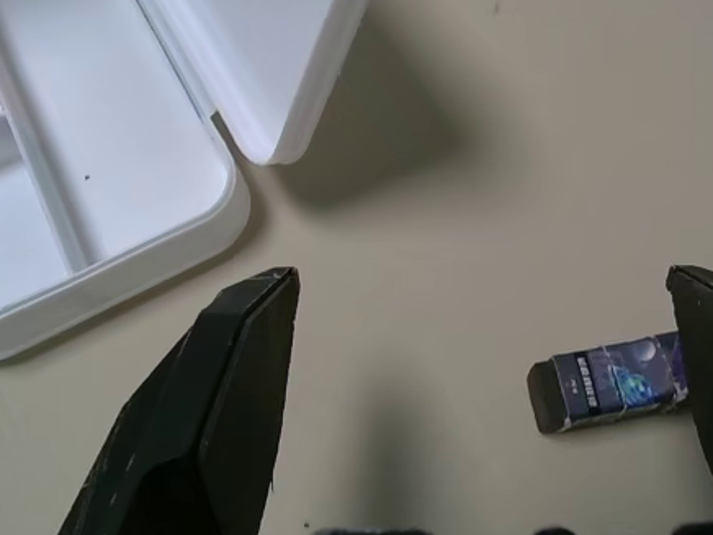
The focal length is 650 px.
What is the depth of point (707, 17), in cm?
20.8
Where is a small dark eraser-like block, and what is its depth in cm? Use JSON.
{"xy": [612, 383], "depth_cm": 15.0}
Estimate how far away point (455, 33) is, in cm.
20.9
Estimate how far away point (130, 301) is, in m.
0.17
